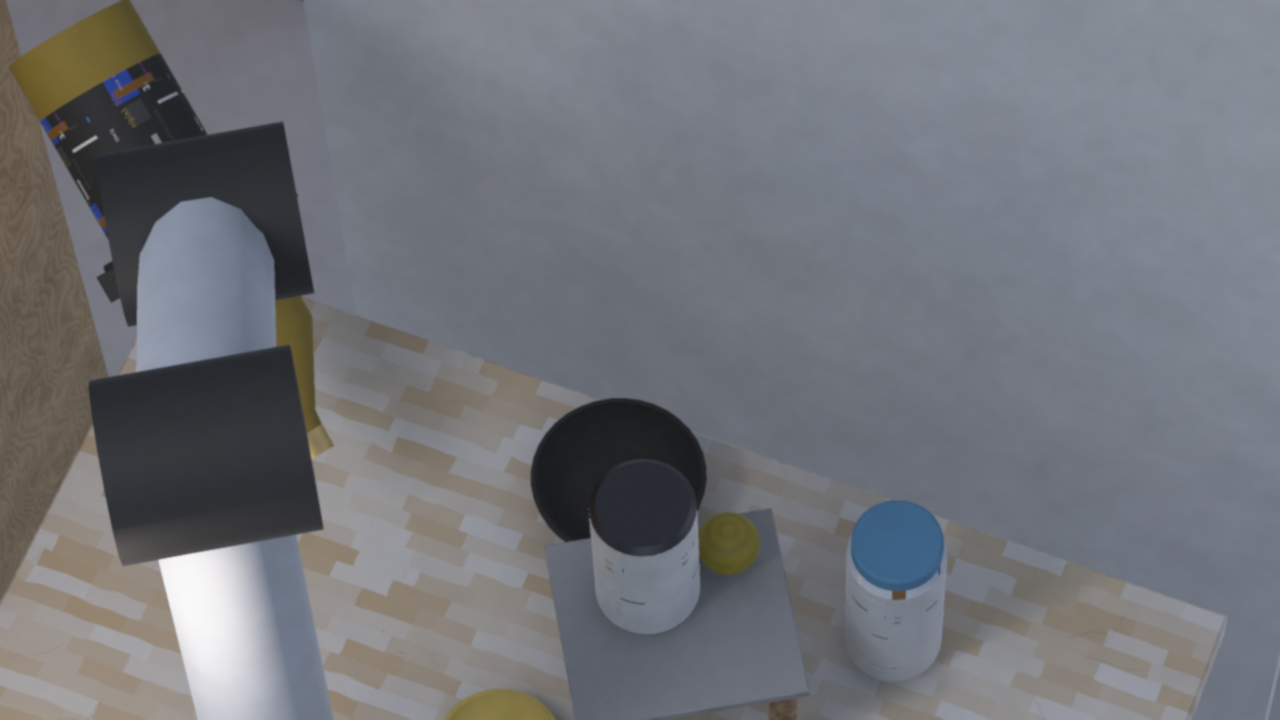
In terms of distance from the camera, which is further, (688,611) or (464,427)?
(464,427)

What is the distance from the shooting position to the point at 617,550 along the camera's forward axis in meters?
2.825

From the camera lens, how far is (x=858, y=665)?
3022 millimetres

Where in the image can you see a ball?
(728, 543)

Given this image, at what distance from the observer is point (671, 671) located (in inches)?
114.76

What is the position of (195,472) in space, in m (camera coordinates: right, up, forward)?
(-0.230, -0.058, 2.405)

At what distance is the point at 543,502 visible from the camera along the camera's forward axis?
10.070 ft

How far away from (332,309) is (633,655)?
0.390 meters

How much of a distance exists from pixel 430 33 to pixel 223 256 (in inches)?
29.76

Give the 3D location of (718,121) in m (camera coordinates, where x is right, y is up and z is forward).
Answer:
(0.054, 0.165, 3.226)

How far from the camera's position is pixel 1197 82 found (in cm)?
294.6

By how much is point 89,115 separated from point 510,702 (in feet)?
1.536

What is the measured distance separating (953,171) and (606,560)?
0.462m

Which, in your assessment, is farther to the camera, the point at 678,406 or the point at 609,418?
the point at 678,406

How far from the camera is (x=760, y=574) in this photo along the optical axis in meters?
2.945

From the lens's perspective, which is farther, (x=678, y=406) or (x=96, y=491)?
(x=678, y=406)

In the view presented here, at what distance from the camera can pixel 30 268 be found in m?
3.207

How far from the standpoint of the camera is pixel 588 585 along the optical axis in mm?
2945
